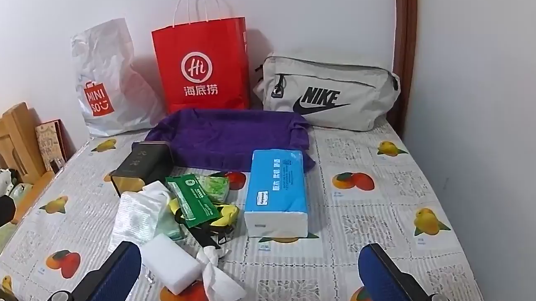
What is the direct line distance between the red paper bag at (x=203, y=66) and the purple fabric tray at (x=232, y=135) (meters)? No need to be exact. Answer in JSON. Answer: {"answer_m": 0.20}
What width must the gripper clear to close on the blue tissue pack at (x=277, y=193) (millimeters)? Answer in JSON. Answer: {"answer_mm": 86}
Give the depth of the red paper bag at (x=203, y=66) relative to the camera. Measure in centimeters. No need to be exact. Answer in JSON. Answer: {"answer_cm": 62}
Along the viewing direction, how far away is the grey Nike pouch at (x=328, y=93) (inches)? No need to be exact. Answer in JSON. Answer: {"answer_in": 23}
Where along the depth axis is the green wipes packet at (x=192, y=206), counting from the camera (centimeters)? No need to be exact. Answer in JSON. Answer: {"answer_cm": 38}
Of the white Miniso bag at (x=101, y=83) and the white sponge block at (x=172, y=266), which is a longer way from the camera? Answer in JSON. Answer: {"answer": "white Miniso bag"}
